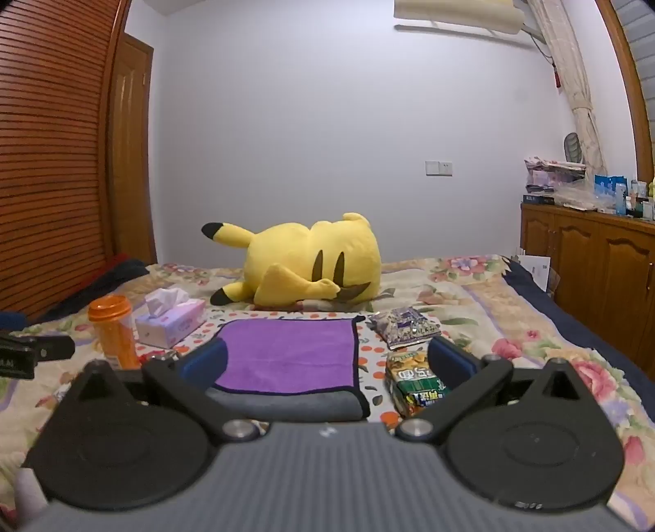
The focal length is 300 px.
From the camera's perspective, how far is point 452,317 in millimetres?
681

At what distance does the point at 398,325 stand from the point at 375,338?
0.05 metres

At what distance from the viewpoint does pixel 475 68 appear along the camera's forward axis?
152.3 cm

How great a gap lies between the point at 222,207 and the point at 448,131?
1.55m

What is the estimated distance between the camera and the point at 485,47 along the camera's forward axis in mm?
1462

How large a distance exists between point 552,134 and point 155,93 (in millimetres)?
2918

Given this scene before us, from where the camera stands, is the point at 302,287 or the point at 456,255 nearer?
the point at 302,287

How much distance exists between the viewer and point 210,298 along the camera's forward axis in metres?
0.92

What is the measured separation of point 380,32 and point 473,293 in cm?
177.6

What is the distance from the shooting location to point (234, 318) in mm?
706

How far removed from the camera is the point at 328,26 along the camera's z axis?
5.095 feet

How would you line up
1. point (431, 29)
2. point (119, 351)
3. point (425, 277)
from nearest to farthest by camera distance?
point (119, 351)
point (425, 277)
point (431, 29)

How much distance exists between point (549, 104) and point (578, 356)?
2.01 m

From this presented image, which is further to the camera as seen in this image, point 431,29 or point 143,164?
point 143,164

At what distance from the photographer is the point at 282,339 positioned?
1.916 feet

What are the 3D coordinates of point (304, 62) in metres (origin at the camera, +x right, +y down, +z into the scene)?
(-0.155, -1.329, 1.636)

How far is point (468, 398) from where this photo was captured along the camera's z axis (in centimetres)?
6.6

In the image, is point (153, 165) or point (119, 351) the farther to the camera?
point (153, 165)

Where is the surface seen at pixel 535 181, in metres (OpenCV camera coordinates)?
(1.308, -0.547, 1.538)

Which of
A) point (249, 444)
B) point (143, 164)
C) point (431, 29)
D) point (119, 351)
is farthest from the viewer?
point (143, 164)

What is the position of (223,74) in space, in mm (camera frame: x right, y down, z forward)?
(-721, -1328, 1685)

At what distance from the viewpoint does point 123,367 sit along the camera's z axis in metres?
0.41

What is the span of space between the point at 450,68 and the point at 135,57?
219.9 centimetres
